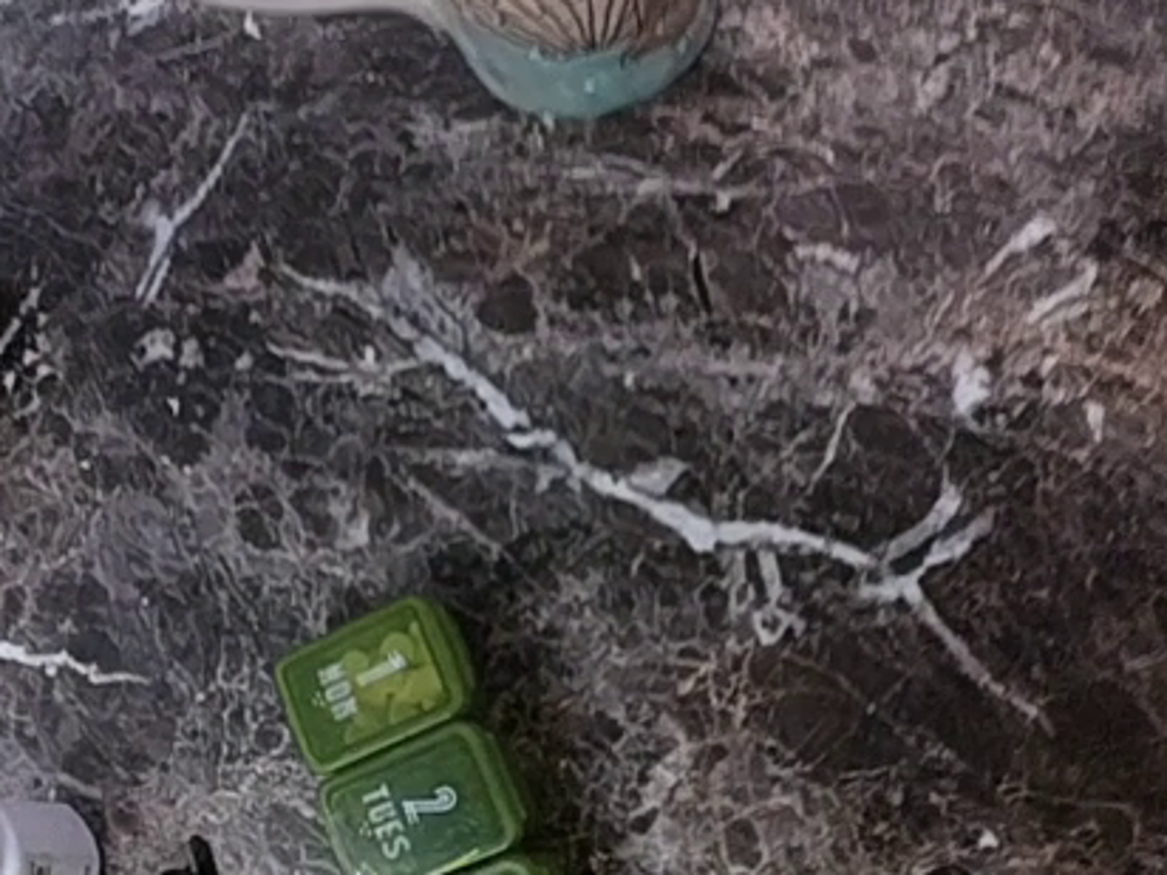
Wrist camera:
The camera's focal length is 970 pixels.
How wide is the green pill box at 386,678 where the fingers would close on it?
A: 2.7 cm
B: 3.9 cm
A: 2.7 cm
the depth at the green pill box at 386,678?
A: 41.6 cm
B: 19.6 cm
B: 19.6 cm
